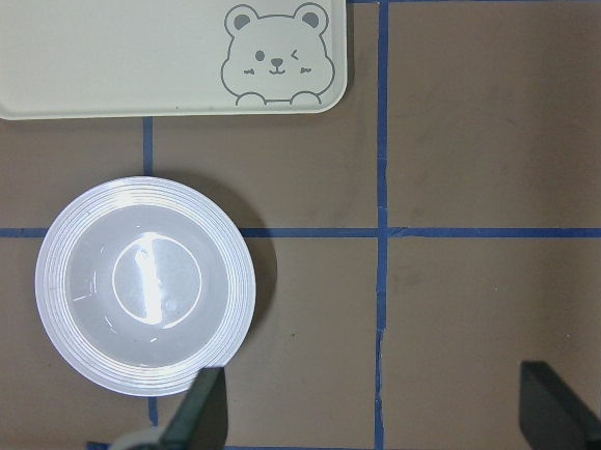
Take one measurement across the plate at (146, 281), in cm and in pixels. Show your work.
Actual size ≈ 22.0 cm
Opposite edges: (53, 342), (235, 228)
Size in pixels = sqrt((235 - 53)^2 + (342 - 228)^2) = 215 px
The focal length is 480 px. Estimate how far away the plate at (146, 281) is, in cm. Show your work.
Distance = focal length * actual size / size in pixels = 480 * 22.0 / 215 = 49.1 cm
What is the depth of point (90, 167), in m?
0.508
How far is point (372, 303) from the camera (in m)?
0.506
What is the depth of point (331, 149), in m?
0.496
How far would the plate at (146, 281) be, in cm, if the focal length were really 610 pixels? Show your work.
Distance = focal length * actual size / size in pixels = 610 * 22.0 / 215 = 62.4 cm
